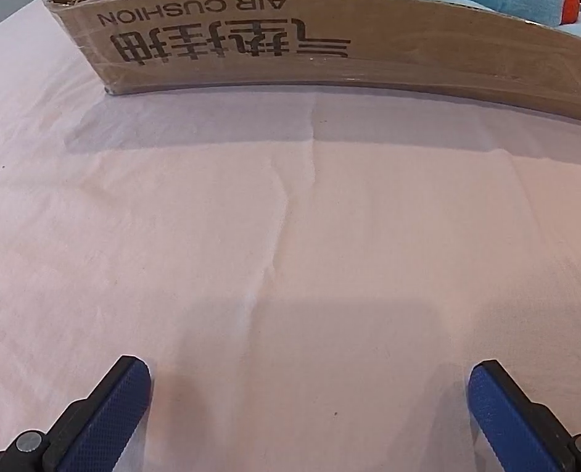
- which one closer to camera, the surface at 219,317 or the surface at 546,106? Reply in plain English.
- Of the surface at 546,106 and the surface at 219,317, the one nearer the lens is the surface at 219,317.
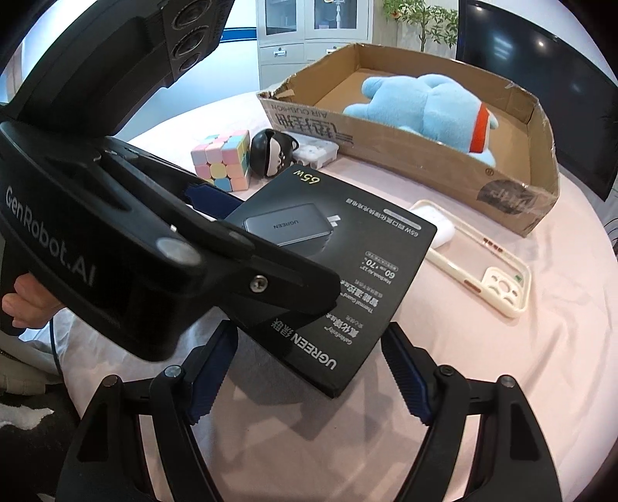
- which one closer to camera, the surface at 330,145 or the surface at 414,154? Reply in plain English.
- Of the surface at 414,154 and the surface at 330,145, the one nearer the lens is the surface at 414,154.
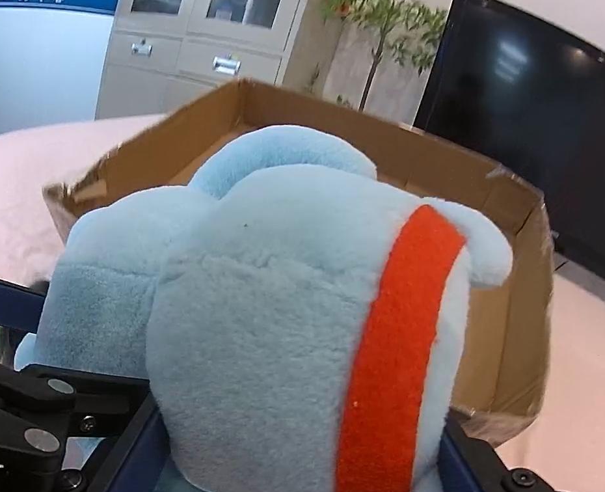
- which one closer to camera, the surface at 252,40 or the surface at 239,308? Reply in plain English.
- Of the surface at 239,308 and the surface at 252,40, the one nearer the lens is the surface at 239,308.
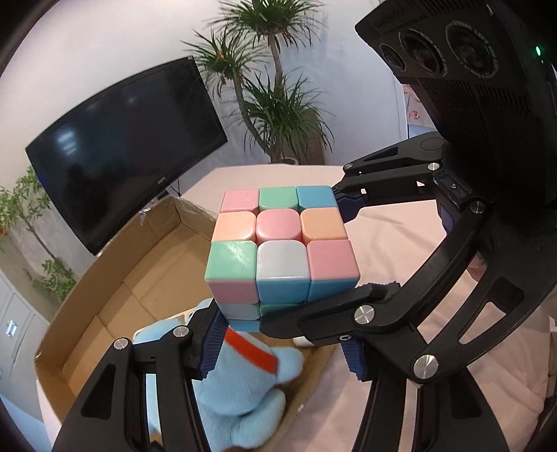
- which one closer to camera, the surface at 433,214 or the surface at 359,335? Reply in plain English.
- Of the surface at 359,335 and the surface at 433,214, the one nearer the lens is the surface at 359,335.
